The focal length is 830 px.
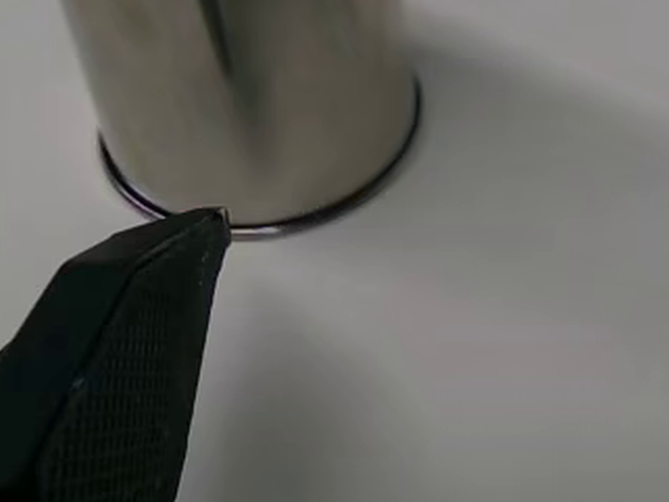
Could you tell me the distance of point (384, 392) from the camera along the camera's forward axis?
0.118 metres

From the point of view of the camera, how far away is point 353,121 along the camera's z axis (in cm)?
13.1

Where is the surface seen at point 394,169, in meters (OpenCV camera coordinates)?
(0.011, -0.014, 0.143)

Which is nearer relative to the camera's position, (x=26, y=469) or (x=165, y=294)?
(x=26, y=469)

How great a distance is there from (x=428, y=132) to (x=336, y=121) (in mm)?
25

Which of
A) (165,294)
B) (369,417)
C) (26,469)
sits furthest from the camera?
(369,417)

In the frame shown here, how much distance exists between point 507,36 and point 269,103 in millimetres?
61

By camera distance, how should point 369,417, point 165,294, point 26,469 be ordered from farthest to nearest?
point 369,417
point 165,294
point 26,469

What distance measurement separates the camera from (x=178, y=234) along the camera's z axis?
0.296 ft

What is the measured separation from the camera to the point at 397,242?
13.4 cm

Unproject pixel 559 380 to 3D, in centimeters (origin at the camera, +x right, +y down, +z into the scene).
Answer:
(3.2, 1.8, 11.5)

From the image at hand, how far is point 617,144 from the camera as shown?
5.52 inches

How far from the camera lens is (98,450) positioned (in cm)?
6.9

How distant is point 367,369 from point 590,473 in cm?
3.4

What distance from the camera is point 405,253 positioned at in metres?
0.133

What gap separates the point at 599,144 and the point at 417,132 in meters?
0.033

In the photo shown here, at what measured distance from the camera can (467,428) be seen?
0.113 metres

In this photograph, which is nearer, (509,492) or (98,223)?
(509,492)

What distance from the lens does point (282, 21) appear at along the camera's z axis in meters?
0.114

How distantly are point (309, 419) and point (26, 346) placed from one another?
52 mm

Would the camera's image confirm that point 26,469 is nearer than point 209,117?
Yes

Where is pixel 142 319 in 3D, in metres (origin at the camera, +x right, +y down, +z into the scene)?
(-0.017, 0.006, 0.077)
